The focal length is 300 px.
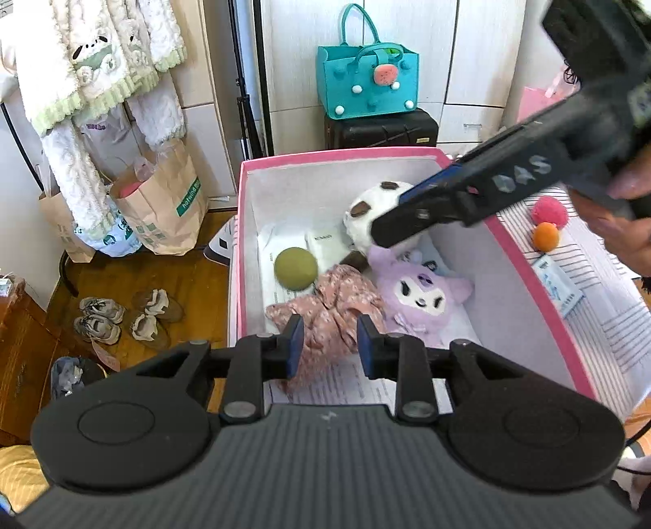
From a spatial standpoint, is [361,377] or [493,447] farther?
[361,377]

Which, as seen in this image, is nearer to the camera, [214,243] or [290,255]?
[290,255]

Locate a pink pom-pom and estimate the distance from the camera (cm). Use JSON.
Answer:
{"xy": [549, 210], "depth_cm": 36.0}

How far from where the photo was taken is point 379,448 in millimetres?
46

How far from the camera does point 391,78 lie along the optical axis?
761 millimetres

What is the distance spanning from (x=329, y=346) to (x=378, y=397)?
0.243 ft

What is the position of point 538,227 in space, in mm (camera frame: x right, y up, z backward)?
(286, 32, -340)

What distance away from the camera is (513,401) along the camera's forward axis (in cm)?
5.6

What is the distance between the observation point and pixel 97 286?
3.482 feet

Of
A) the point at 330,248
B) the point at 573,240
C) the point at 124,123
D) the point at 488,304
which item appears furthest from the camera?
the point at 124,123

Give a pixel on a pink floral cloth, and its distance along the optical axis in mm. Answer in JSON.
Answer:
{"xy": [325, 306], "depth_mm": 237}

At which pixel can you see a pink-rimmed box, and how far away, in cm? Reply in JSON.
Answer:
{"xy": [528, 267], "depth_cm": 19.2}

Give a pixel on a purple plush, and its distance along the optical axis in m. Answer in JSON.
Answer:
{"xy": [423, 297], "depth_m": 0.248}

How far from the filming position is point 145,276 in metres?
1.11

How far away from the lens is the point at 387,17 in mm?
766

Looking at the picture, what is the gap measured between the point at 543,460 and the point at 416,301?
0.701 feet

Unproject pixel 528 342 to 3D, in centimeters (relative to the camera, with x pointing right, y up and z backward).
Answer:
(15.7, -7.1, -19.2)

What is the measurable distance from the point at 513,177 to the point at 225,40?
4.024 ft

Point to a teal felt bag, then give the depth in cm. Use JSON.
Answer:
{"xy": [368, 82], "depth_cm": 77.3}

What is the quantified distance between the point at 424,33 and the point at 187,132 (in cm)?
96.4

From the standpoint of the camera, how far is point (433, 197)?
128 mm

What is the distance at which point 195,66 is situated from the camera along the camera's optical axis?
85.7 centimetres

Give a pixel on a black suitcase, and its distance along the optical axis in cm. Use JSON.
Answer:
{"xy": [383, 131], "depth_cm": 86.1}
